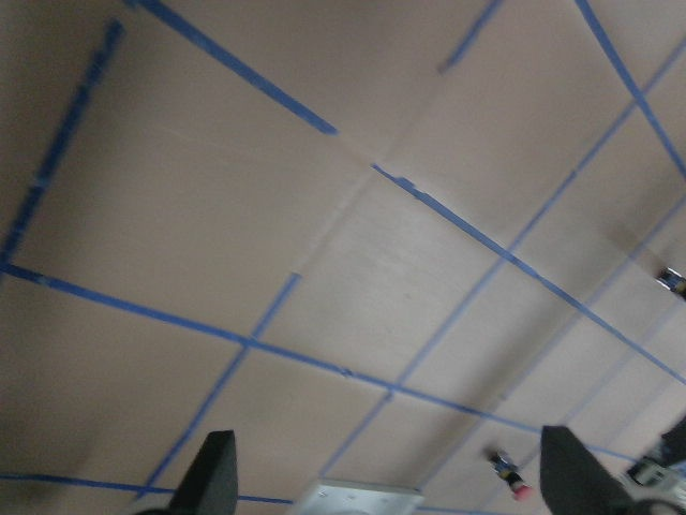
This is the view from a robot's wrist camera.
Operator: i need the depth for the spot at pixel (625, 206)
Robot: ~59 cm
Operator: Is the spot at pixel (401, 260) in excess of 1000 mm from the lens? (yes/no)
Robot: no
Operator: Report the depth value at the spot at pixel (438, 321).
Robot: ~58 cm
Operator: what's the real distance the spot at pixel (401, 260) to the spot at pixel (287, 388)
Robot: ~20 cm
